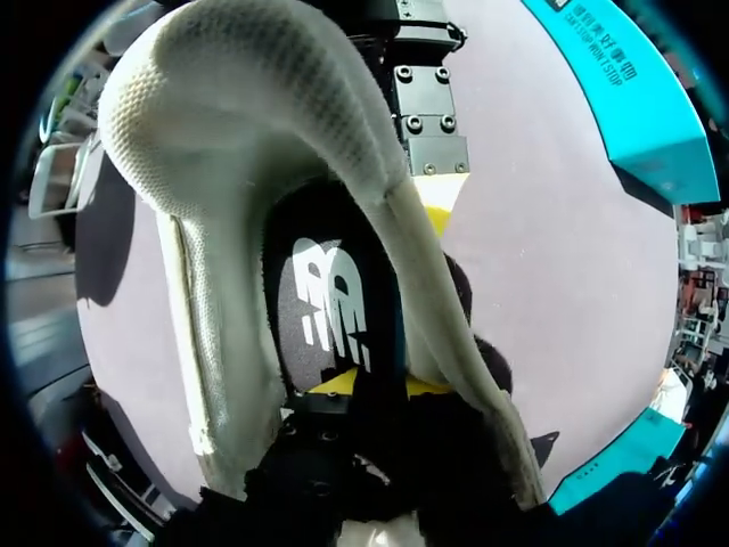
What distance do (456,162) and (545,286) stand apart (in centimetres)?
12.5

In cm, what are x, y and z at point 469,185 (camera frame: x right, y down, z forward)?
(5.4, -5.8, 13.1)

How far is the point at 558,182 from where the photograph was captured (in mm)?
136

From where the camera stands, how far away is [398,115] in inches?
2.59

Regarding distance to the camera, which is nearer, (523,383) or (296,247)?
(296,247)

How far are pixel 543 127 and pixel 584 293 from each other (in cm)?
14.1

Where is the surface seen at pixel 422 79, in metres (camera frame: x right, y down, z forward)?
(0.014, -0.070, 0.061)

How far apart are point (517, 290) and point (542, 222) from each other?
0.052m

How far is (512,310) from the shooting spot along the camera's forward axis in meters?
0.140

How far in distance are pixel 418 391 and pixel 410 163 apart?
85 millimetres

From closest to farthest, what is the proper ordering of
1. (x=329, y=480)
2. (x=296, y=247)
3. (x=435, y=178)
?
(x=329, y=480), (x=435, y=178), (x=296, y=247)

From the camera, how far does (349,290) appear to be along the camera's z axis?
0.118m

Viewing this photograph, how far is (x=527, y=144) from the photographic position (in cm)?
13.2

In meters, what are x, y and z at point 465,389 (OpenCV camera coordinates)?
(0.031, 0.040, 0.078)

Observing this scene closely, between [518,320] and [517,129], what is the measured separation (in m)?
0.140

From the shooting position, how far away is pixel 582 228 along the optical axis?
0.461ft

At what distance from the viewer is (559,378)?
5.89 inches

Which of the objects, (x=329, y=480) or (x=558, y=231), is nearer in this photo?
(x=329, y=480)

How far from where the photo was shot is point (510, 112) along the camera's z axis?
129mm

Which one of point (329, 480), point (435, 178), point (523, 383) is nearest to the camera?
point (329, 480)

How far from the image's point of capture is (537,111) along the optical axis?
0.130m

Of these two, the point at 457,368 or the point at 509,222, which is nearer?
the point at 457,368

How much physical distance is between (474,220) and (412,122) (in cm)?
8.3
